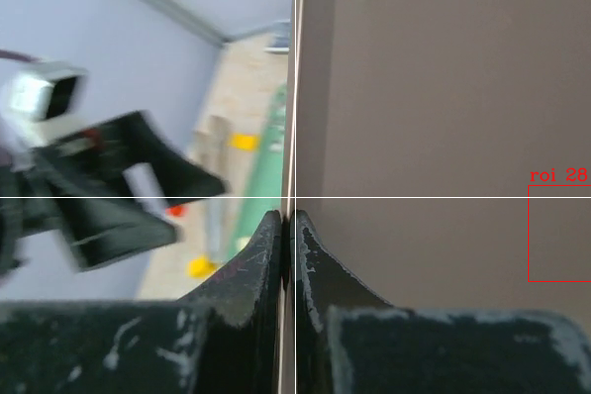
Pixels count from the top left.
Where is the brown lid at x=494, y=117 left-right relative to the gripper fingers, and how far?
For the brown lid at x=494, y=117: 75mm right.
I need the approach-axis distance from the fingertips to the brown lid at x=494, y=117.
Estimated 31mm.
